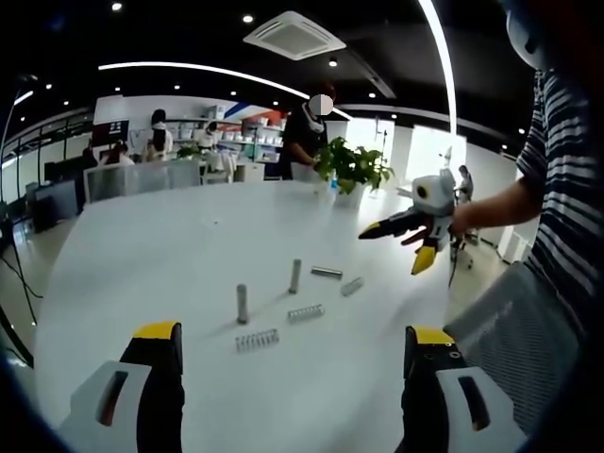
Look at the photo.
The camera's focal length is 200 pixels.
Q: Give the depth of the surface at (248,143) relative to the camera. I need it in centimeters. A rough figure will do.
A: 416
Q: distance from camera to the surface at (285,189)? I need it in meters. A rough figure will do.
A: 1.15
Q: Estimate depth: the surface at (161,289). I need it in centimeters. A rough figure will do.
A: 25
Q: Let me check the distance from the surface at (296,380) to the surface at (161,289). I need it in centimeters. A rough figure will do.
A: 24
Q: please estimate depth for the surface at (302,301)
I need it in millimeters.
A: 291
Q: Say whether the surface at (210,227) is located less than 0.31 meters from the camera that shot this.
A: No
